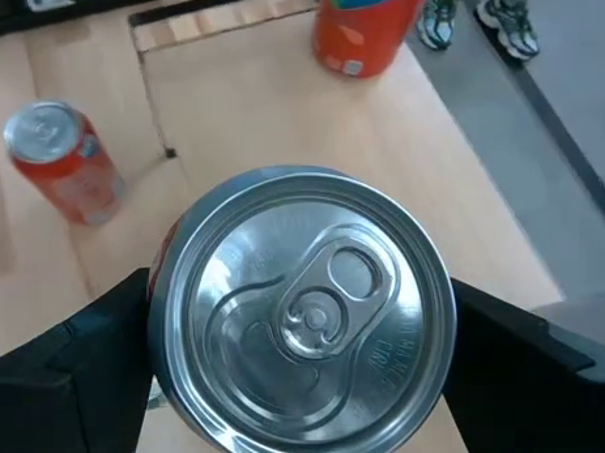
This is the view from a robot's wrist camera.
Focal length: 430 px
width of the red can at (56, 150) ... 6.0 centimeters.
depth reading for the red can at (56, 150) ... 30.6 centimeters.
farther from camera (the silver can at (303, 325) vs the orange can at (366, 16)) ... The orange can.
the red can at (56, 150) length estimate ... 11.9 centimeters.
